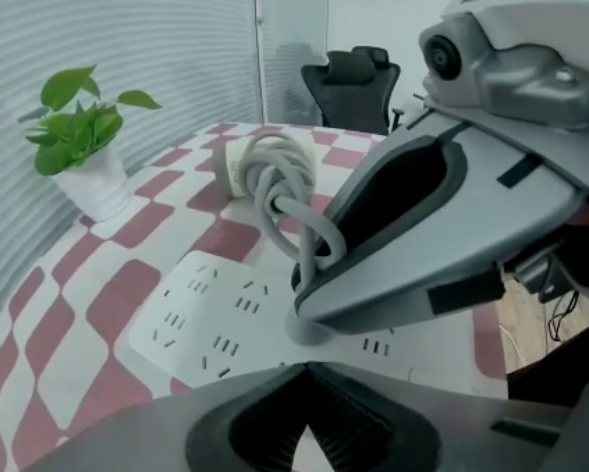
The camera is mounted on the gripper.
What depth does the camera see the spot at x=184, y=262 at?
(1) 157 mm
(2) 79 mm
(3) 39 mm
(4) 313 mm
1
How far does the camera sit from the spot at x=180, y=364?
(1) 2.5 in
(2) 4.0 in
2
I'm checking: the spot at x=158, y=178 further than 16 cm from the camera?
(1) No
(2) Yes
2
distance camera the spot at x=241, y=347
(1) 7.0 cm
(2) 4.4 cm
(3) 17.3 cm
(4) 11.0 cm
4
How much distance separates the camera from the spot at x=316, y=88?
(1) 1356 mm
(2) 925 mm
2
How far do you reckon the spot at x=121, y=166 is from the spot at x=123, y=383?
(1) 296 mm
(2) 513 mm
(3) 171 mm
1
